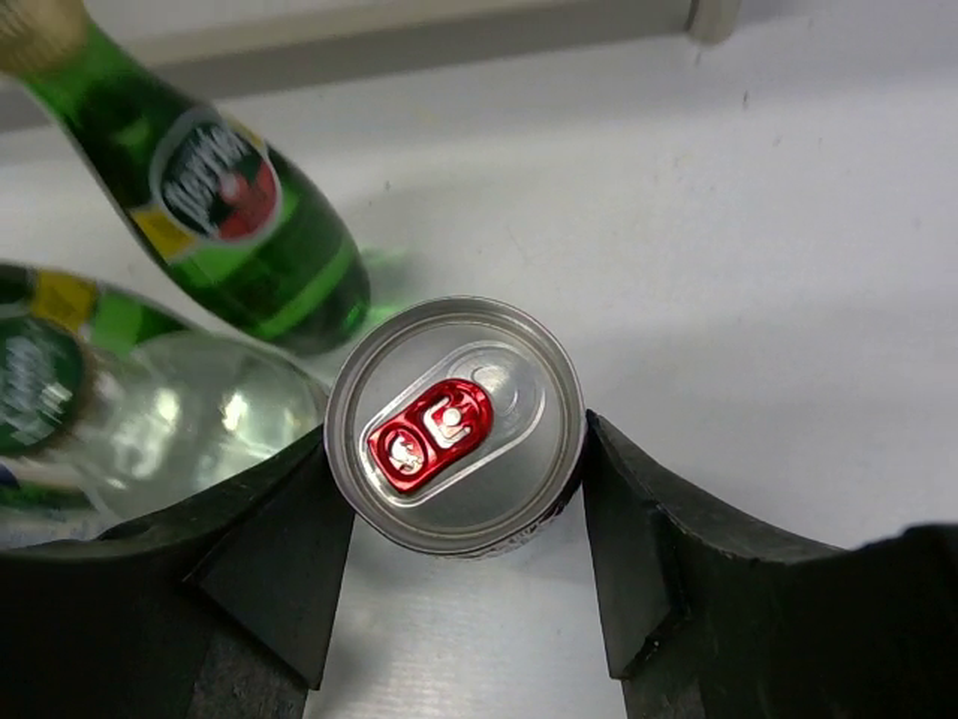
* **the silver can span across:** 51mm
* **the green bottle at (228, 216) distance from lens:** 190mm
